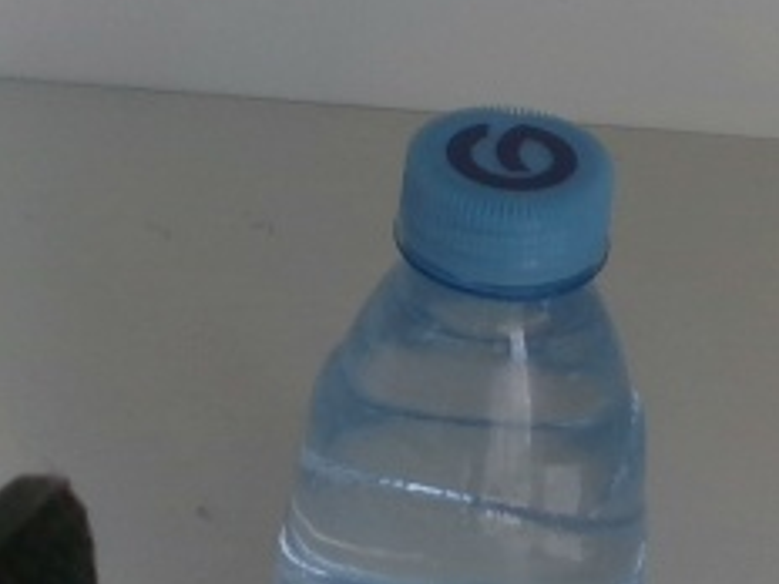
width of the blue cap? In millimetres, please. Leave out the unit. 29
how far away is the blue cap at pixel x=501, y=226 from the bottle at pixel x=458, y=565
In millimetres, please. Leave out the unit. 59
